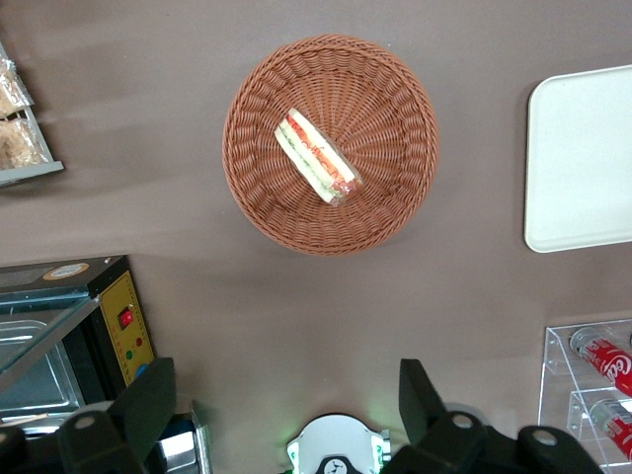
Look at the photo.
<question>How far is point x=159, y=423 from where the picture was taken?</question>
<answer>About 13.3 cm from the camera.</answer>
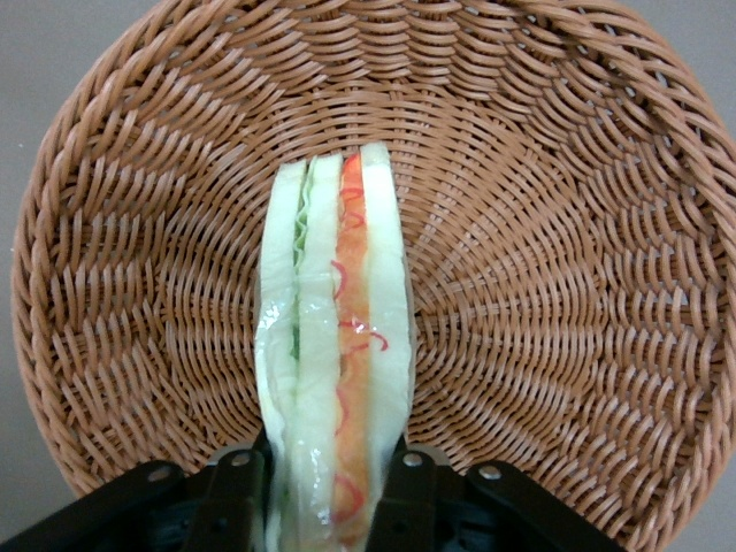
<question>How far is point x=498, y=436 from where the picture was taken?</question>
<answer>About 22.5 cm from the camera.</answer>
